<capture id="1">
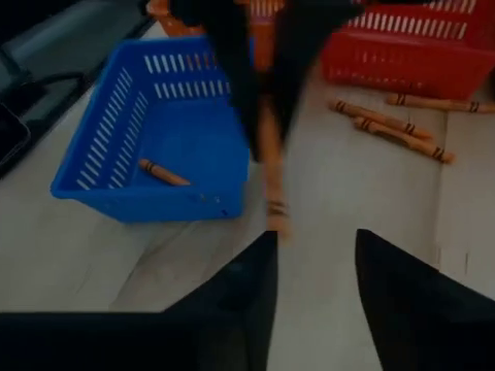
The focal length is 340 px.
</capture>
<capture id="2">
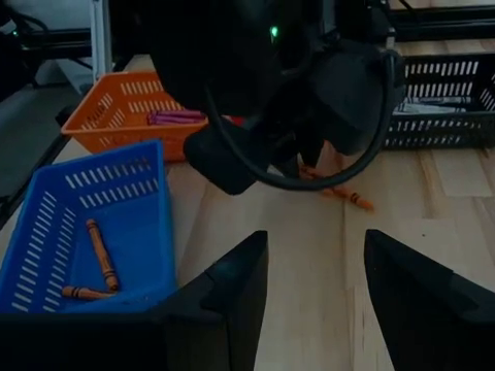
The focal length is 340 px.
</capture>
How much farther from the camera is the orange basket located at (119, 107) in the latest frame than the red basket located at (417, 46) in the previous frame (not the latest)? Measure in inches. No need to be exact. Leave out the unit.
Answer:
6
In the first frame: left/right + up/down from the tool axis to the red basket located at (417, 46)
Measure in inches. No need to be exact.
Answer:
right 4, up 3
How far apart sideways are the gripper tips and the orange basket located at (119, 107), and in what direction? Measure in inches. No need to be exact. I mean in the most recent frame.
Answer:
left 9
